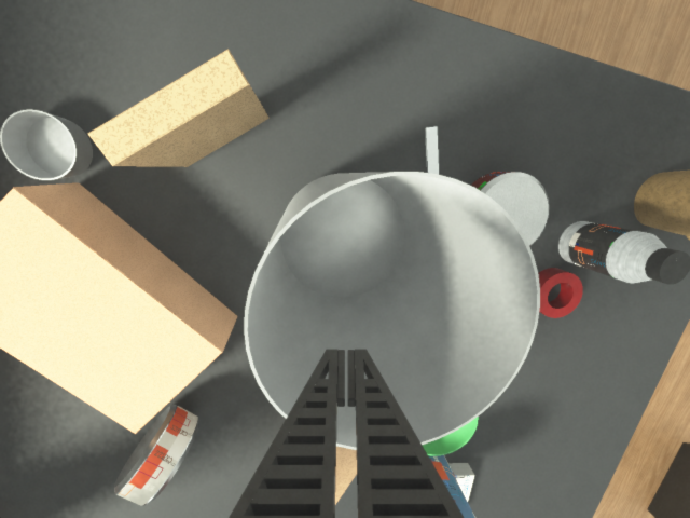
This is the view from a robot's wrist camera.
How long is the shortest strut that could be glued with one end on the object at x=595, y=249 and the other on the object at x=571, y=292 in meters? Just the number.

0.011

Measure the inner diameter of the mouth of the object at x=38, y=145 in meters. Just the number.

0.052

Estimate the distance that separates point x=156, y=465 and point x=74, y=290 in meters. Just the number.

0.173

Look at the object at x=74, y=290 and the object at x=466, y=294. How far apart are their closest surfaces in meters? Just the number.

0.073

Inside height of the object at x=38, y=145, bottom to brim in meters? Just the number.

0.022

